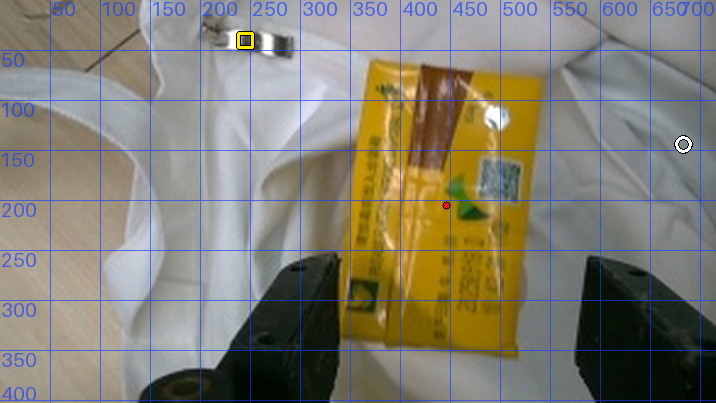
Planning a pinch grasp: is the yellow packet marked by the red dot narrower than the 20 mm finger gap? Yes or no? No.
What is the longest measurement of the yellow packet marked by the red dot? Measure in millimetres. 61 mm.
